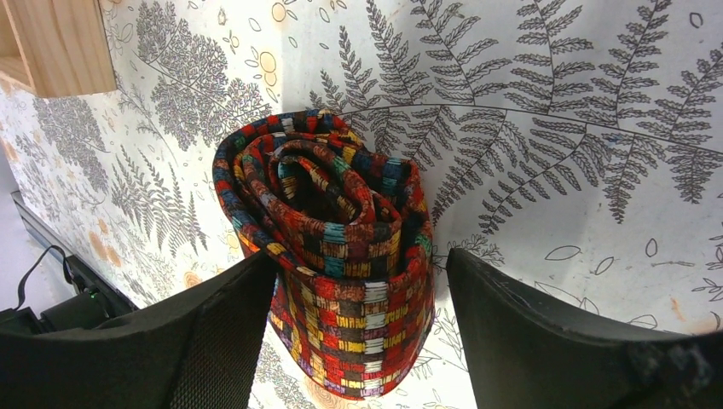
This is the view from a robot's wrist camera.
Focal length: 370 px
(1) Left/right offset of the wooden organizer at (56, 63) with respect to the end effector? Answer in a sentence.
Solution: I need to move sideways to line up with the wooden organizer at (56, 63), and the move is 20.2 centimetres to the left.
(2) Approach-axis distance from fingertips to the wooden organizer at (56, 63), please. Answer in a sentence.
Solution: In the gripper's forward direction, the gap from the tips to the wooden organizer at (56, 63) measures 14.5 centimetres.
